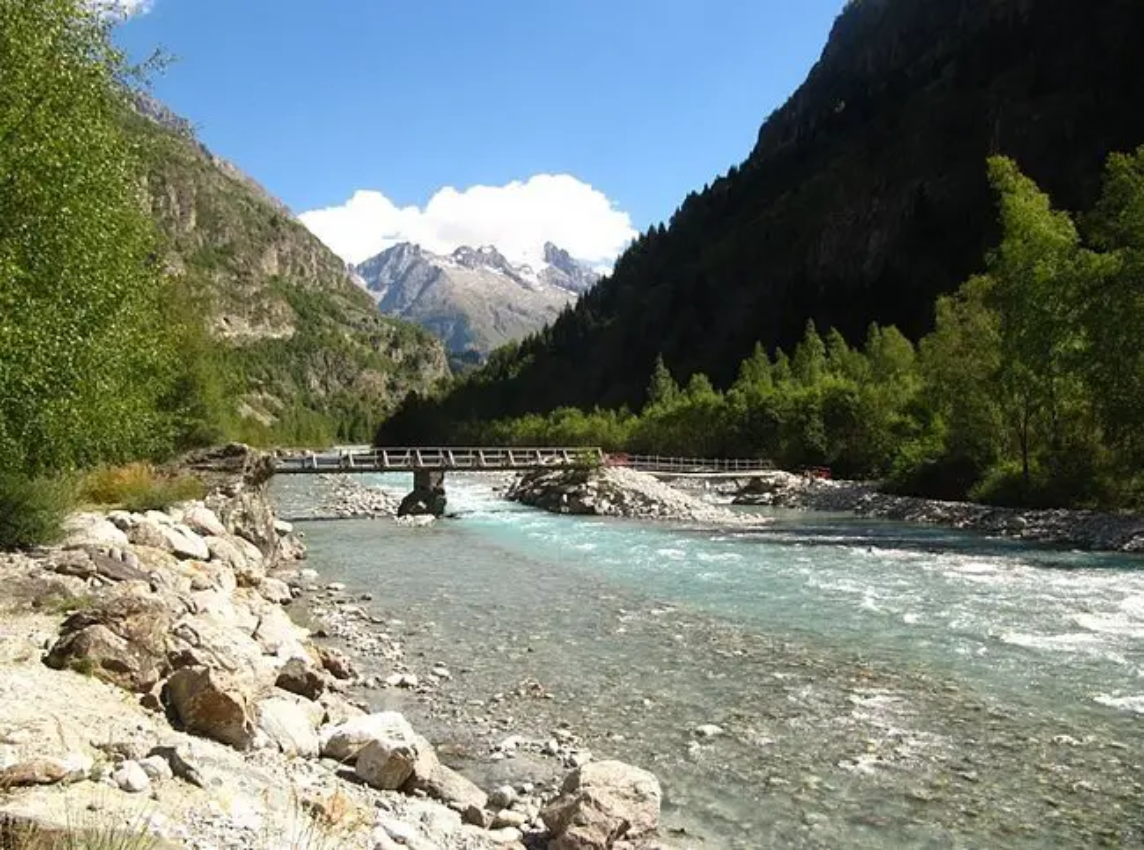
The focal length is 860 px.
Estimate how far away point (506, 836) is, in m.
7.71
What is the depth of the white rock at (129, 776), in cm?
603.1
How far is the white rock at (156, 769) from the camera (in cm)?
632.0
